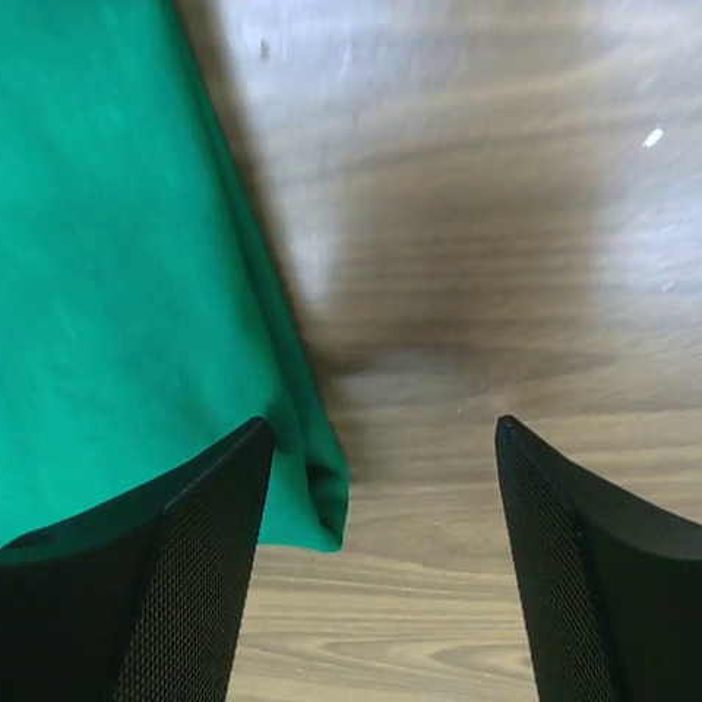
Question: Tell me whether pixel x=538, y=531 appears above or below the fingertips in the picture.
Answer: Below.

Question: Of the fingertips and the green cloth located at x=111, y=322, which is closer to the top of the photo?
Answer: The green cloth located at x=111, y=322.

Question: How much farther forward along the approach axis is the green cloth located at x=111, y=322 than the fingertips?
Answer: Roughly 2.0 centimeters.

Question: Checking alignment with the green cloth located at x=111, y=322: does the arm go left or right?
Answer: Left.

